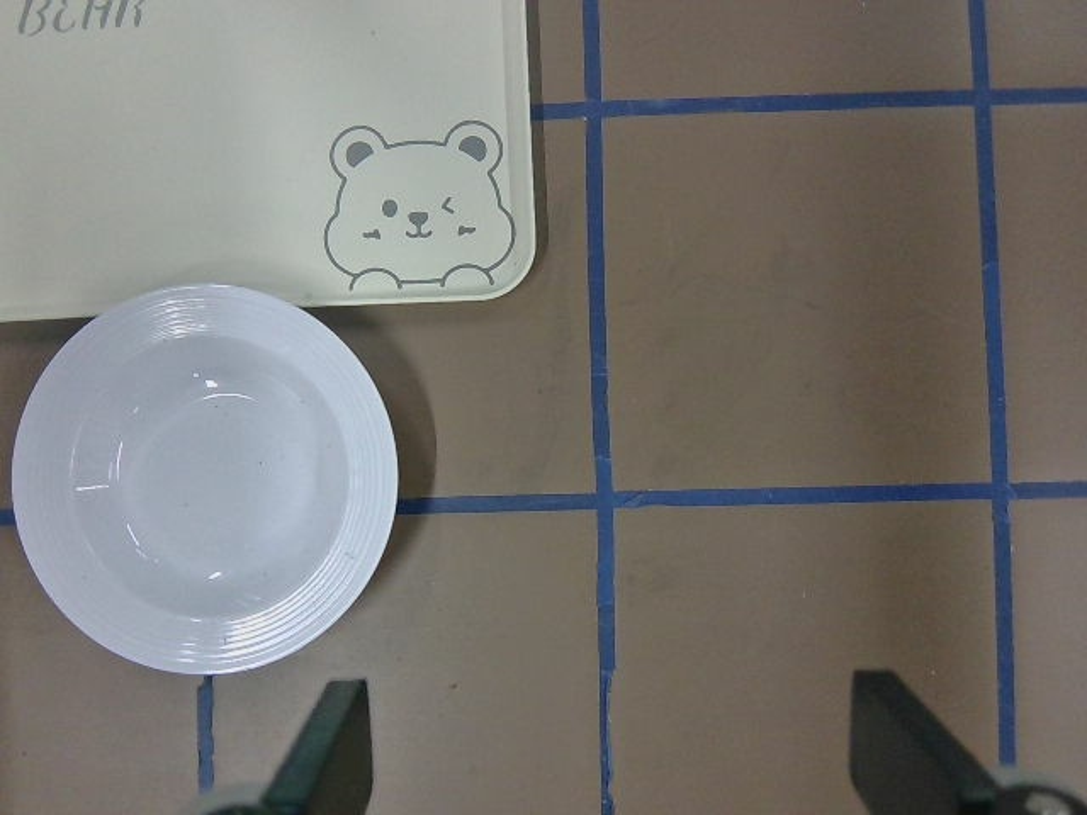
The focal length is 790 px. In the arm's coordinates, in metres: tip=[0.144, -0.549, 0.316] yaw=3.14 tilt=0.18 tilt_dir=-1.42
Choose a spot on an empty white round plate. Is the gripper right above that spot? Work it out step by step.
Empty white round plate: at (60, 494)
Spot straight below the gripper: (585, 545)
Gap right in the picture ≈ -0.304 m
Gap up in the picture ≈ 0.038 m
Picture right, in the arm's axes = (cos(yaw), sin(yaw)) = (cos(3.14), sin(3.14)) = (-1.000, 0.002)
Picture up, in the arm's axes = (-sin(yaw), cos(yaw)) = (-0.002, -1.000)
Move = gap right × picture right + gap up × picture up = -0.304 × (-1.000, 0.002) + 0.038 × (-0.002, -1.000) = (0.304, -0.039) m
New position = tip + move = (0.144, -0.549) + (0.304, -0.039) = (0.448, -0.588) m
Length of the move = √(0.304² + (-0.039)²) = 0.306 m
Lined up (within 0.02 m)? 0.306 ≥ 0.02, so no
